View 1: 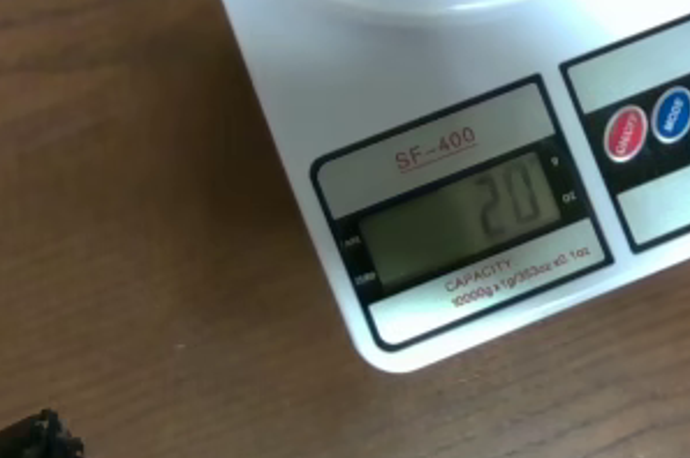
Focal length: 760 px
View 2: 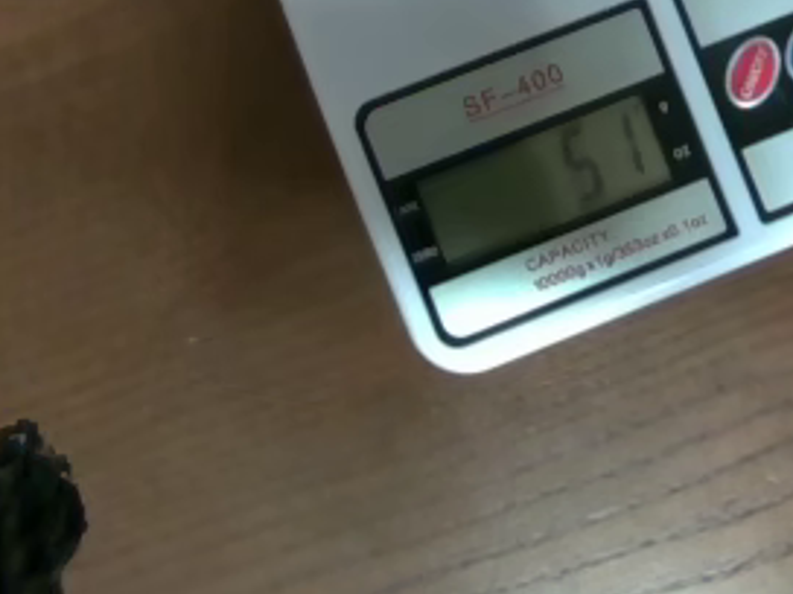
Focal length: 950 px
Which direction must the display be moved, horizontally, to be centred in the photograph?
left
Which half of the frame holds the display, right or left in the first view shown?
right
